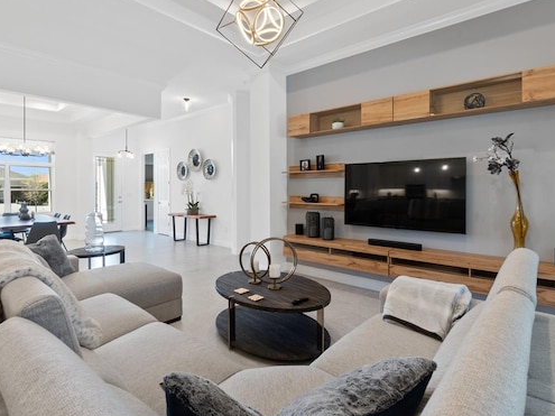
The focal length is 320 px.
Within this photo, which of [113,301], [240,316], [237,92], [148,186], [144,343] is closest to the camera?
[144,343]

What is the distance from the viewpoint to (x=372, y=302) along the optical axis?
3550 mm

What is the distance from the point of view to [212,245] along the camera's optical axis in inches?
279

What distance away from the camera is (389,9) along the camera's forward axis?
3.13 m

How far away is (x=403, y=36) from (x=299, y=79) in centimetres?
156

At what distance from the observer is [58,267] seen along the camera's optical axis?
8.80 feet

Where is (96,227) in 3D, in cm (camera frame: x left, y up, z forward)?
(212, -22, 376)

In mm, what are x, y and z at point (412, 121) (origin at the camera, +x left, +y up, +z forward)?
(-1526, 981, 3544)

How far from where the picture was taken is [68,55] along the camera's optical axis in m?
4.07

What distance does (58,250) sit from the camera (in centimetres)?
273

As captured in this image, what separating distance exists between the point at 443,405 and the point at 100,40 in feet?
15.6

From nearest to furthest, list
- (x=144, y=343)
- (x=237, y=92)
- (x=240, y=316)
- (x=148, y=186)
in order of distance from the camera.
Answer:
(x=144, y=343) < (x=240, y=316) < (x=237, y=92) < (x=148, y=186)

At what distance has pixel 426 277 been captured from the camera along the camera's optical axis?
321 cm

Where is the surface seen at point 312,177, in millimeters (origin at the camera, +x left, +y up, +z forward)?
(-509, 445, 4603)

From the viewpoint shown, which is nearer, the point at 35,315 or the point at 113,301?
the point at 35,315

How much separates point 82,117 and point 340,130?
6.32 m

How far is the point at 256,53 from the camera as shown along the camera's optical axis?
13.8 ft

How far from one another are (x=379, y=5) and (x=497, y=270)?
2.78 metres

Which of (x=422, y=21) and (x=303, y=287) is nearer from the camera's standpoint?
(x=303, y=287)

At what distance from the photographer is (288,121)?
4.61 m

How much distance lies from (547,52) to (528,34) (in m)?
0.25

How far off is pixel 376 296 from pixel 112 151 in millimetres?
8417

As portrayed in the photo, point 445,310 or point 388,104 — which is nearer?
point 445,310
